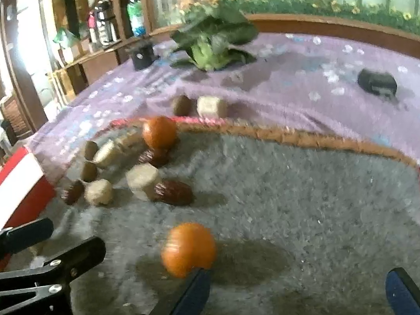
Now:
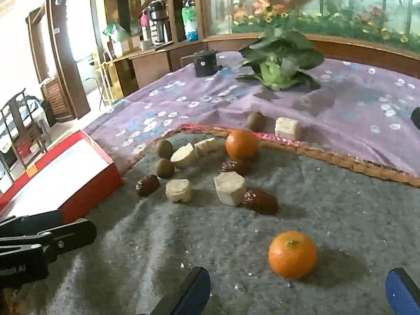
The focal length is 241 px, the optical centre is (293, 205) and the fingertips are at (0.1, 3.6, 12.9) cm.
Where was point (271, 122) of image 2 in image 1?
[195, 104]
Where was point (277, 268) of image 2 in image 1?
[173, 268]
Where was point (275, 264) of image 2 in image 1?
[170, 264]
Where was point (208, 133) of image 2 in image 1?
[132, 126]
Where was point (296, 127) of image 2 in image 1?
[219, 104]
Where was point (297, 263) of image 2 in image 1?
[192, 260]
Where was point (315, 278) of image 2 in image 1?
[231, 276]
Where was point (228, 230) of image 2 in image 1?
[144, 229]
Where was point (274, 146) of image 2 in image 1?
[197, 128]
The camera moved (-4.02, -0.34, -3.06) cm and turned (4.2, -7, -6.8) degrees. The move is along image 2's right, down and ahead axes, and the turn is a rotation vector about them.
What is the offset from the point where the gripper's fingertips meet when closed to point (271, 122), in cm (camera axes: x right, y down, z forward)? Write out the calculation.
Match in image 1: (195, 104)
Lens distortion: too large to triangulate
Depth ≈ 30.8 cm
Right of the camera ≈ -3.0 cm
Down from the camera ≈ -11.1 cm
From the fingertips = (right, down, depth) - fingertips = (-3.0, -11.1, 30.8) - (0.1, 3.6, 12.9) = (-3.1, -14.7, 17.9) cm
Is that point where the fingertips would close? no
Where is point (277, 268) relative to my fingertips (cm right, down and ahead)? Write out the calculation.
Match in image 1: (173, 268)
Lens distortion: too large to triangulate
Depth ≈ 15.9 cm
Right of the camera ≈ -1.1 cm
Down from the camera ≈ 4.3 cm
From the fingertips = (right, down, depth) - fingertips = (-1.1, 4.3, 15.9) - (0.1, 3.6, 12.9) = (-1.2, 0.7, 3.0) cm
Is that point where the fingertips would close? no
